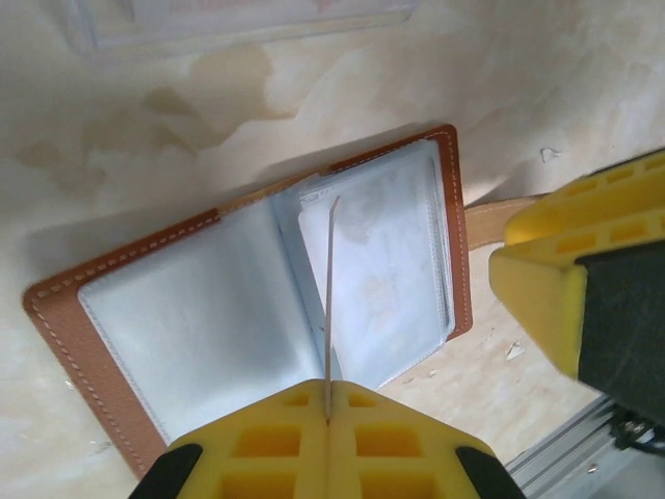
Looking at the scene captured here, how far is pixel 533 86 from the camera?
182 millimetres

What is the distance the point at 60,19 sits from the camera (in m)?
0.102

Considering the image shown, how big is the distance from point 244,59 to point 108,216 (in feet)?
0.206

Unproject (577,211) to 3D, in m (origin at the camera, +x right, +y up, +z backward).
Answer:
(0.086, 0.014, -0.139)

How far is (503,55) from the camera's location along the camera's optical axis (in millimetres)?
168

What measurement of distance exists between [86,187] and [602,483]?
1.565 ft

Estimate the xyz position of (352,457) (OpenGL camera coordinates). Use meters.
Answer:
(0.004, -0.031, -0.061)

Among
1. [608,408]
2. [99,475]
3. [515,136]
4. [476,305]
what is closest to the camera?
[99,475]

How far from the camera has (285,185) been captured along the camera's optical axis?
0.144 m

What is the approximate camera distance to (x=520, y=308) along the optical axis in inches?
4.91

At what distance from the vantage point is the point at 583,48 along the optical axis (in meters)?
0.188

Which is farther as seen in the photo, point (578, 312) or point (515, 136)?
point (515, 136)

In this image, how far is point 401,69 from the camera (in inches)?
5.89

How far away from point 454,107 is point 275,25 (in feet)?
0.262

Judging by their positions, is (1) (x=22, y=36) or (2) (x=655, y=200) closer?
(1) (x=22, y=36)

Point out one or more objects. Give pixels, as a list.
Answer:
- thin credit card [329,310]

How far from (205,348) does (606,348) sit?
11.4 cm

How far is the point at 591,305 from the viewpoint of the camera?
0.100 meters
